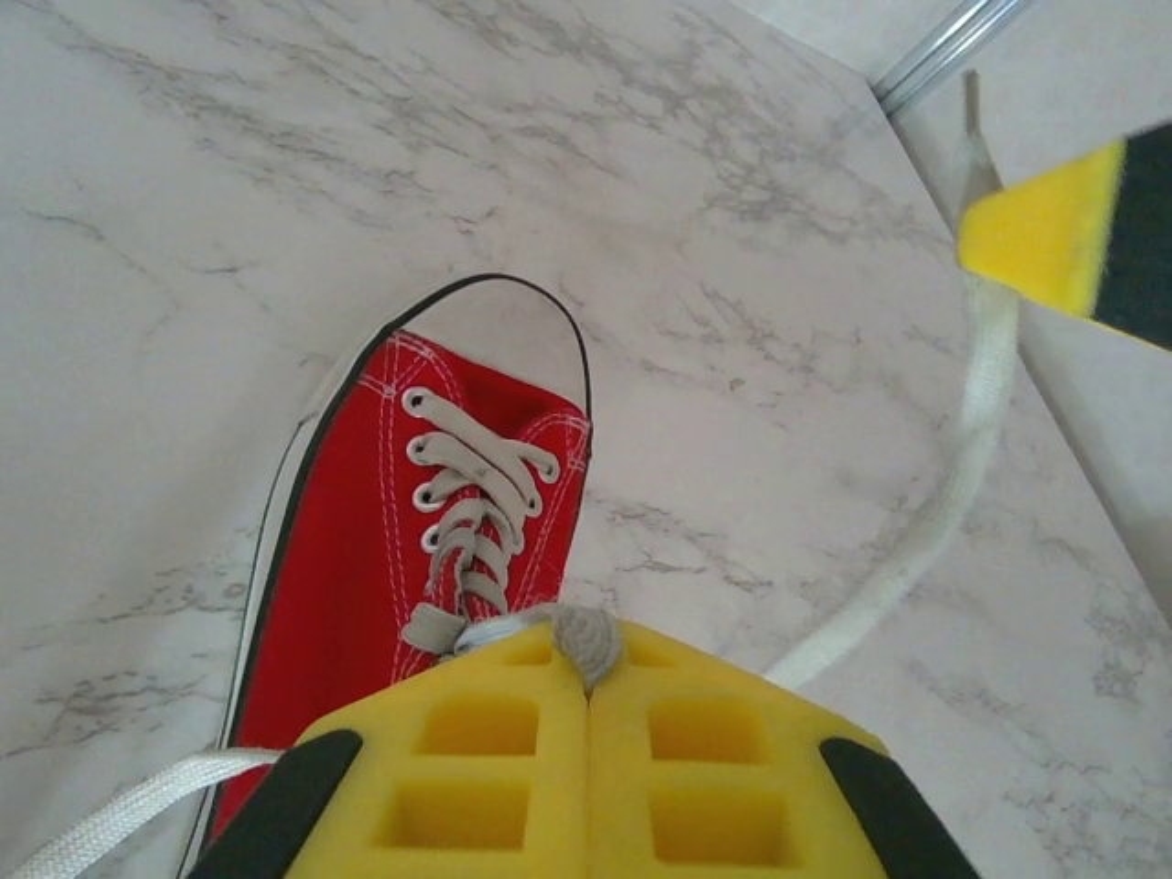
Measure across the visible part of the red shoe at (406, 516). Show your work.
Real span ≈ 9.0 cm
Opposite edges: (271, 492), (568, 546)
Apparent span = √((568 − 271)² + (546 − 492)²) = 302 px
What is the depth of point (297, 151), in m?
0.275
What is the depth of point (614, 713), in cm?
6.9
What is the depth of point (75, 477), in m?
0.185
